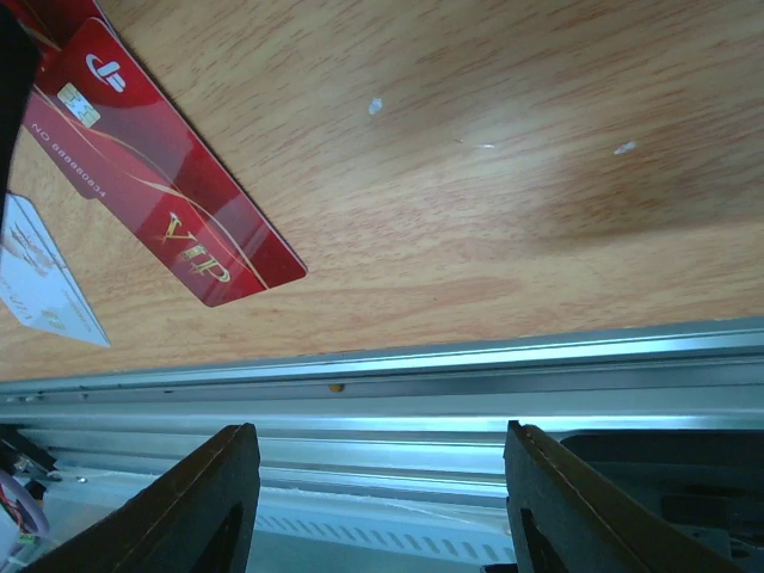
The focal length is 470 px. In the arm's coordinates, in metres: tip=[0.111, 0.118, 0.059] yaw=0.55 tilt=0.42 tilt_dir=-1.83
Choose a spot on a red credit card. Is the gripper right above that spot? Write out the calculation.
Red credit card: at (108, 125)
Going straight down, the gripper lands at: (442, 278)
Gap right in the image: about -0.100 m
Gap up in the image: about 0.033 m
Image right, in the arm's axes = (cos(yaw), sin(yaw)) = (cos(0.55), sin(0.55)) = (0.853, 0.523)
Image up, in the arm's axes = (-sin(yaw), cos(yaw)) = (-0.523, 0.853)
Move = gap right * image right + gap up * image up = -0.100 * (0.853, 0.523) + 0.033 * (-0.523, 0.853) = (-0.103, -0.024) m
Target = tip + move = (0.111, 0.118) + (-0.103, -0.024) = (0.008, 0.094) m
Length of the move = sqrt((-0.103)^2 + (-0.024)^2) = 0.106 m
Lined up (within 0.02 m)? 0.106 >= 0.02, so no
